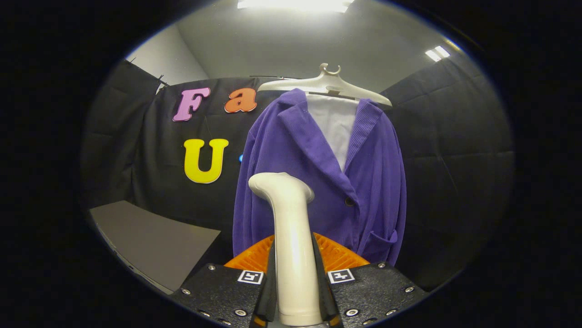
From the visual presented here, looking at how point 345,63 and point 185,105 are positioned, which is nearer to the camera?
point 185,105

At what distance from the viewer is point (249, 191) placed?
0.898 ft

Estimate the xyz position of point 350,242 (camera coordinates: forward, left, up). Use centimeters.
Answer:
(25.1, -11.2, -16.5)

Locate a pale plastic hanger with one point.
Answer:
(325, 84)

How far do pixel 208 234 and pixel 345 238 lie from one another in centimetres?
34.4

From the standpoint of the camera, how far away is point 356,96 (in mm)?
332

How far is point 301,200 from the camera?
0.150 meters

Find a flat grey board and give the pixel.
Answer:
[159,243]

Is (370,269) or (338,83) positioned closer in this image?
(370,269)

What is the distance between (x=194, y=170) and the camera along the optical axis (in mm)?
772

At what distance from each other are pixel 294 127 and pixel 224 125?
2.510 ft

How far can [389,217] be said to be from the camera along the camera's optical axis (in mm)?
265

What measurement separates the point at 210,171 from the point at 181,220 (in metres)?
0.428

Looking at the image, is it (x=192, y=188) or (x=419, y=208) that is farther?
(x=192, y=188)

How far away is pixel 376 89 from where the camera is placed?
248.3 centimetres

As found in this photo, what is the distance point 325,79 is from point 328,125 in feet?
0.610

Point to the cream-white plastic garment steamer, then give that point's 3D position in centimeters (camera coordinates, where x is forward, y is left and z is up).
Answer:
(291, 246), at (9.9, 0.3, -6.6)

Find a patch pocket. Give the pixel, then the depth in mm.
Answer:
(379, 243), 238 mm

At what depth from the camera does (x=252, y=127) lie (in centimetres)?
30.3

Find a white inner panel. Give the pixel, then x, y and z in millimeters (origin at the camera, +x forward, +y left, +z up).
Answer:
(335, 125), at (303, -90, 111)

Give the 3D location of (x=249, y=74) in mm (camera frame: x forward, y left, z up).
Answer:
(2208, 872, 2119)

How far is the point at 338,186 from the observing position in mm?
259
